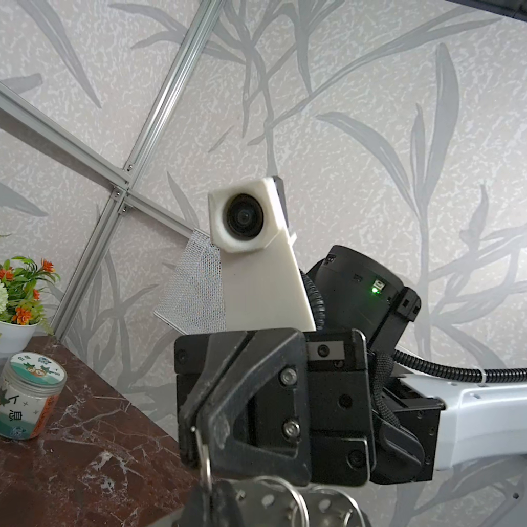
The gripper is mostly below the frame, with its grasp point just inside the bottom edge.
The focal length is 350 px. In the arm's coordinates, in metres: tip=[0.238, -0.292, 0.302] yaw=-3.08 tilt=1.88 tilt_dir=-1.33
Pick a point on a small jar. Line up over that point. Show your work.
Small jar: pixel (31, 382)
Spot straight below the gripper: below the picture
Error right in the picture ≈ -0.171 m
Error up in the picture ≈ 0.369 m
Picture right, in the arm's axes = (cos(yaw), sin(yaw)) = (cos(-3.08), sin(-3.08)) = (-0.998, -0.062)
Picture up, in the arm's axes = (-sin(yaw), cos(yaw)) = (0.062, -0.998)
Move = error right × picture right + error up × picture up = -0.171 × (-0.998, -0.062) + 0.369 × (0.062, -0.998) = (0.194, -0.358) m
Goal = tip + move = (0.238, -0.292) + (0.194, -0.358) = (0.432, -0.650) m
Distance to move = √(0.194² + (-0.358)²) = 0.407 m
Lined up before moving (within 0.02 m)? 0.407 ≥ 0.02, so no
